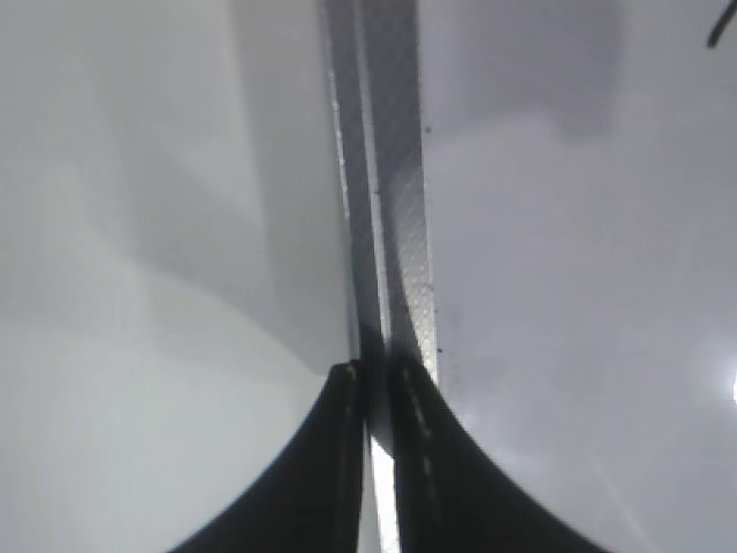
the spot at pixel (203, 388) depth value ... 140 millimeters
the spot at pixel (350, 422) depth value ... 93 millimeters
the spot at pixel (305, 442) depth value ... 86 millimeters
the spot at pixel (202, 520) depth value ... 154 millimeters
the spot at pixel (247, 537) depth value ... 63 millimeters
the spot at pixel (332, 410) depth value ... 94 millimeters
